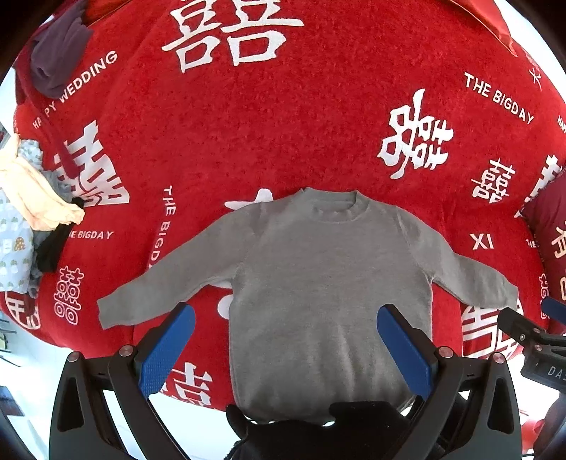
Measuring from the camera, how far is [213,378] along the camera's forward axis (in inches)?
13.81

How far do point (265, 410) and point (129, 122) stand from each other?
0.676 meters

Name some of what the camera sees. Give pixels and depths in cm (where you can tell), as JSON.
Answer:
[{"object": "red blanket", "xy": [248, 124], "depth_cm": 39.0}, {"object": "purple garment", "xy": [60, 57]}, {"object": "small grey long-sleeved sweater", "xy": [318, 276], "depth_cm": 43.6}]

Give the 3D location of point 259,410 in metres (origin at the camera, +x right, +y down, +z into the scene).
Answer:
(-0.045, 0.331, 0.316)

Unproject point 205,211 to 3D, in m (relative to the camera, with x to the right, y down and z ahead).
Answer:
(-0.200, -0.066, 0.527)

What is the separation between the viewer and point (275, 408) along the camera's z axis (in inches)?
12.47

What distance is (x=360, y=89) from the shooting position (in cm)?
33.5

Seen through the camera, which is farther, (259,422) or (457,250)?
(457,250)

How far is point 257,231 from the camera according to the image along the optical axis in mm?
491

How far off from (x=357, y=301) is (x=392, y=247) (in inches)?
6.33

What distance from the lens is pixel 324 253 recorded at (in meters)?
0.461

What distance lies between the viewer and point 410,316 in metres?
0.385

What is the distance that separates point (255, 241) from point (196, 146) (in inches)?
9.92

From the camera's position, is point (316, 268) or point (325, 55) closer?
point (325, 55)

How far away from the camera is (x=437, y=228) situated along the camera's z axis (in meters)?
0.504

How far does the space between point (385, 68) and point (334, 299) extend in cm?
48.2

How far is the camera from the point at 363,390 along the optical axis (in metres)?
0.326
